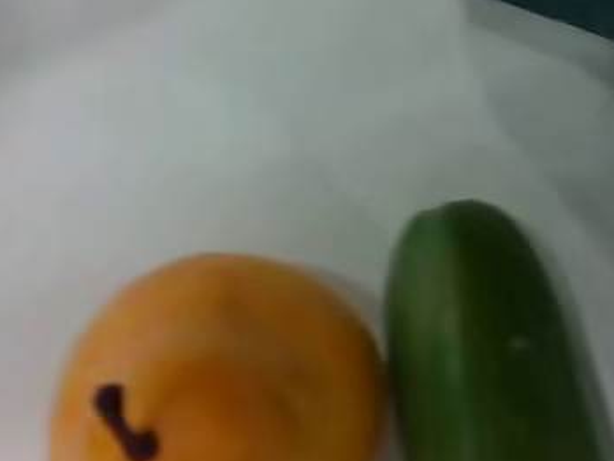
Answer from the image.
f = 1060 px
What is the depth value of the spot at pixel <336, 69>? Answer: 28.2 centimetres
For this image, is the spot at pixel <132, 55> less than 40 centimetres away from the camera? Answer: Yes
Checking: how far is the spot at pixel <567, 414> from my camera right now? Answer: 22.2 centimetres
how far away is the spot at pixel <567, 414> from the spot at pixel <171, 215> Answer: 11.3 centimetres
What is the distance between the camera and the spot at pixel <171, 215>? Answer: 27.6 centimetres
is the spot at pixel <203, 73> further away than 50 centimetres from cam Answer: No
